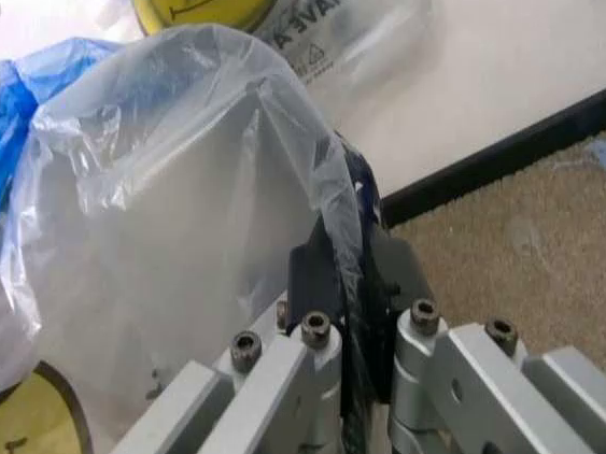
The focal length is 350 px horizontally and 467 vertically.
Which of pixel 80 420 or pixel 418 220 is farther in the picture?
pixel 418 220

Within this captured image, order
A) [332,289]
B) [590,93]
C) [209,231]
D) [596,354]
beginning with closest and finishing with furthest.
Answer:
1. [332,289]
2. [209,231]
3. [596,354]
4. [590,93]

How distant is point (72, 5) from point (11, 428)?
329 millimetres

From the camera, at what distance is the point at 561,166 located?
463 mm

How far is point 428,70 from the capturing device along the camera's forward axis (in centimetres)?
41.1

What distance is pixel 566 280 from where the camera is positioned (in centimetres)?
40.2

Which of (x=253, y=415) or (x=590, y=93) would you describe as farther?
(x=590, y=93)

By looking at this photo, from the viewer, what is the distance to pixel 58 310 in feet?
0.555

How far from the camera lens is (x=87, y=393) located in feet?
0.568

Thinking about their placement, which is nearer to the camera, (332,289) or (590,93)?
(332,289)

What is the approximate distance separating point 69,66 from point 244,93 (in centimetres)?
11.9

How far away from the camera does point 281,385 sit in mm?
67

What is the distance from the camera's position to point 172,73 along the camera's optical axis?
0.139 m

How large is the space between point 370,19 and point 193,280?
0.302 m

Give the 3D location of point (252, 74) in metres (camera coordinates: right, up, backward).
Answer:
(-0.018, 0.040, -0.122)

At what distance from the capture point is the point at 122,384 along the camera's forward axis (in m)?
0.173

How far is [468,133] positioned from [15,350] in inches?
19.19

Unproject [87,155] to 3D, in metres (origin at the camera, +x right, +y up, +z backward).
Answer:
(-0.097, 0.024, -0.155)

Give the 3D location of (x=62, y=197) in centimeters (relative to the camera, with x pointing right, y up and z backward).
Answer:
(-11.2, 1.0, -16.1)

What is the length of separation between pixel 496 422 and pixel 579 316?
0.420 meters

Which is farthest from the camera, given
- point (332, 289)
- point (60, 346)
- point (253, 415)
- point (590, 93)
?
point (590, 93)

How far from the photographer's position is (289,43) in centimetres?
36.7

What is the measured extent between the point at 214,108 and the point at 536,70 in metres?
0.436
